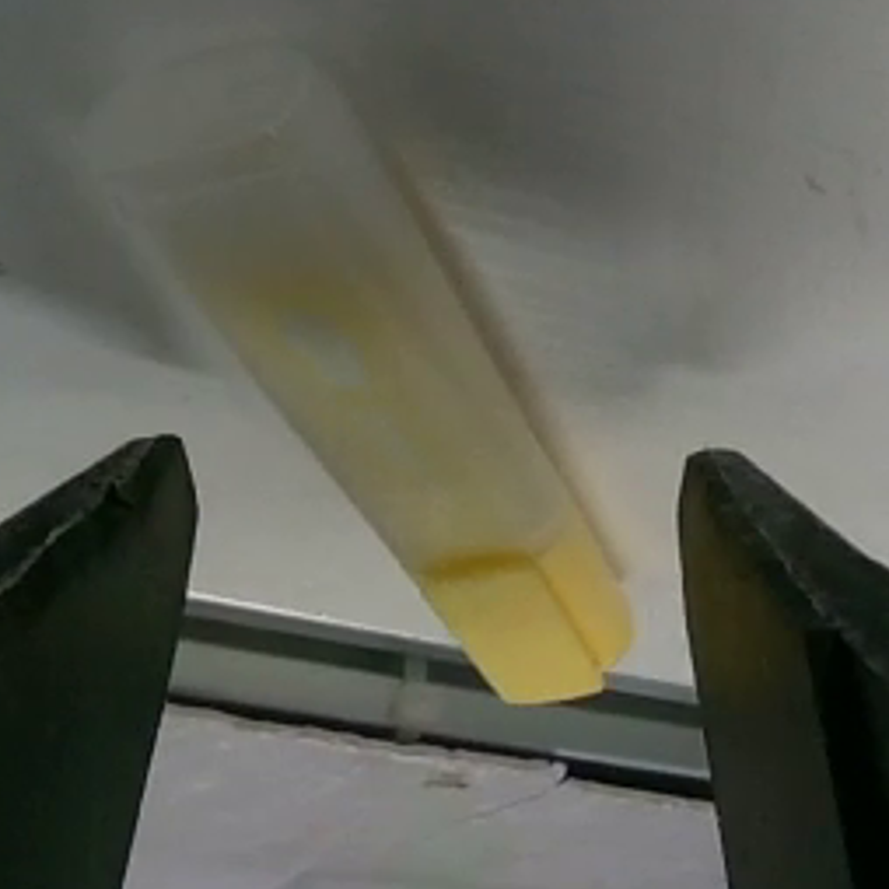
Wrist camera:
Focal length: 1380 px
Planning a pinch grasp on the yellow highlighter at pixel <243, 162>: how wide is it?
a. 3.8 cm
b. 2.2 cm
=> b
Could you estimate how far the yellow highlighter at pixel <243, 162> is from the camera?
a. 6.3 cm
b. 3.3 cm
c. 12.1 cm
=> c
